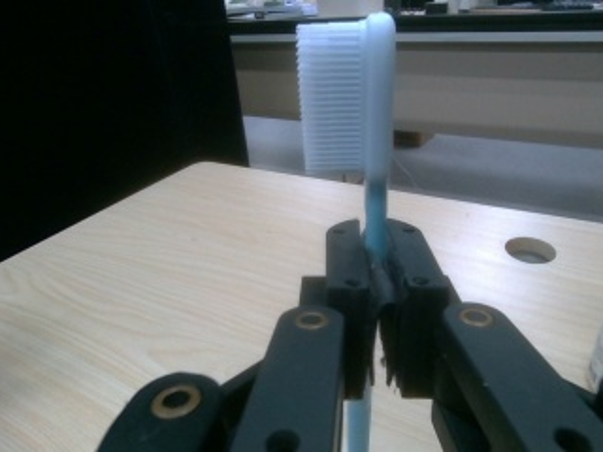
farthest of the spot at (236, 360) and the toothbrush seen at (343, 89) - the spot at (236, 360)
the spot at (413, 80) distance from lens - 1.55 m
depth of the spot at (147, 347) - 0.36 m
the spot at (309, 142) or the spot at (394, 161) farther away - the spot at (394, 161)
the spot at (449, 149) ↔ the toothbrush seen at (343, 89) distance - 2.36 m
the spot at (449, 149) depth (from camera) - 2.25 m
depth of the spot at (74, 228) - 0.56 m
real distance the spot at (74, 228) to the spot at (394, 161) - 1.85 m
